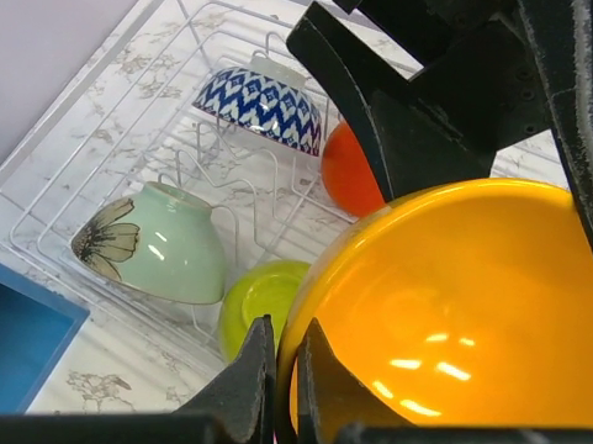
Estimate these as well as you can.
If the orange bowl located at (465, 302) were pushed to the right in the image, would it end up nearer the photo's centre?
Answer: no
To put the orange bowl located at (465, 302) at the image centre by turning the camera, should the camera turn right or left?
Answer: right
